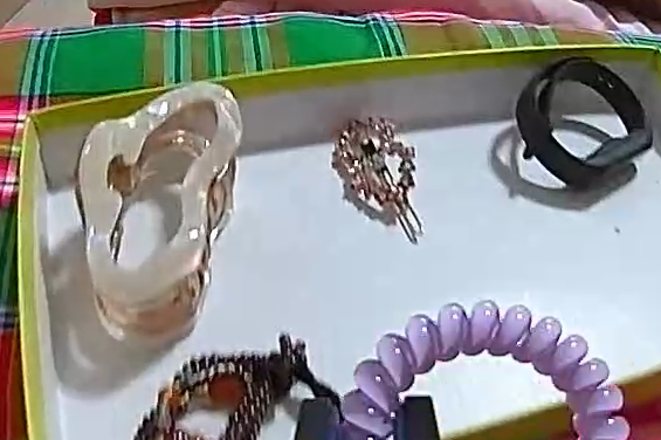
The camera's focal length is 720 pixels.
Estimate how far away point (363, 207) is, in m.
0.266
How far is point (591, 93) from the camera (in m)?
0.322
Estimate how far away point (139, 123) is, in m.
0.233
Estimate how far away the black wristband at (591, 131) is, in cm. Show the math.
True size ≈ 5.3 cm
Edges: (529, 83), (632, 162)
Size in pixels = √((632 − 529)² + (162 − 83)²) = 130 px
Distance from the camera = focal length × true size ÷ size in pixels = 720 × 5.3 ÷ 130 = 29.4 cm
